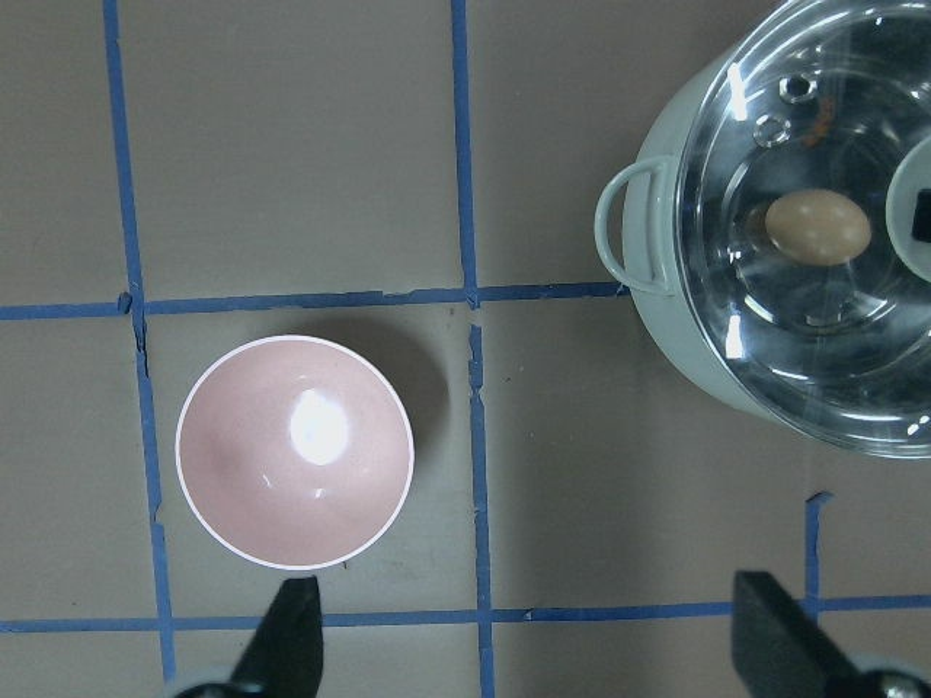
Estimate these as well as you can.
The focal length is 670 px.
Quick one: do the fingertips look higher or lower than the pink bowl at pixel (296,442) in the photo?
Lower.

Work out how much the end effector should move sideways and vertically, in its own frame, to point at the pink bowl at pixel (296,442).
Left 13.8 cm / down 4.3 cm.

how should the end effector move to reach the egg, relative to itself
Right 18.1 cm / up 10.3 cm / forward 23.4 cm.

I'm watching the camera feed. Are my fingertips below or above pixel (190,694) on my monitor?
Above.

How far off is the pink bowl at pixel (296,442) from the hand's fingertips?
~34.5 cm.

